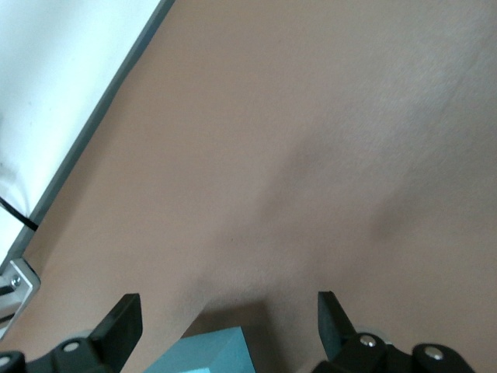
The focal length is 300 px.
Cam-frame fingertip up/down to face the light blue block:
Down
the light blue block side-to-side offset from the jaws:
0.9cm left
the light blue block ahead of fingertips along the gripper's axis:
3.1cm
